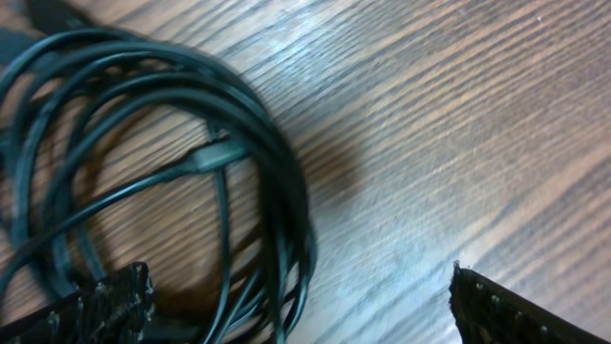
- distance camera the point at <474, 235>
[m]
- 0.147 m
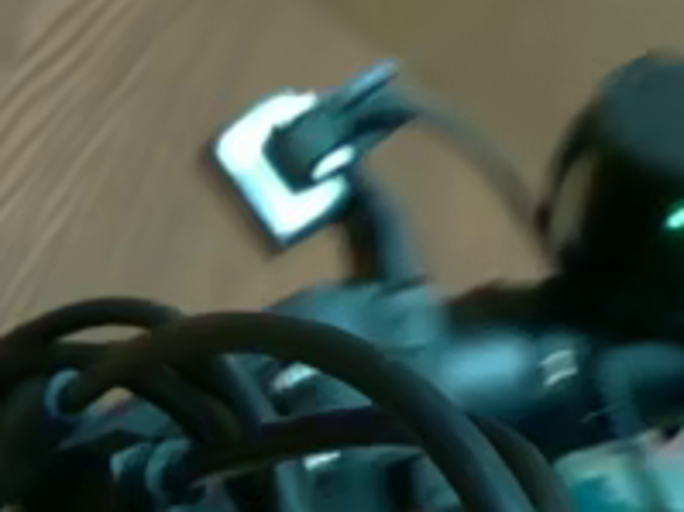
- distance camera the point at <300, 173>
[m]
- 0.332 m
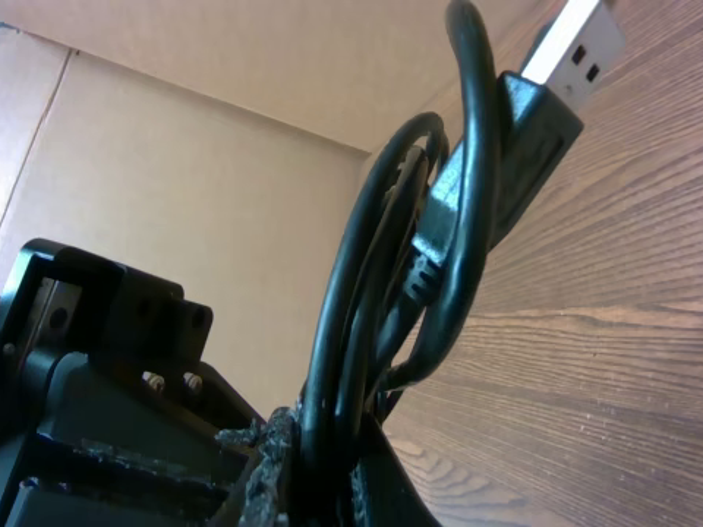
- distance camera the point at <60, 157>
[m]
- 0.936 m
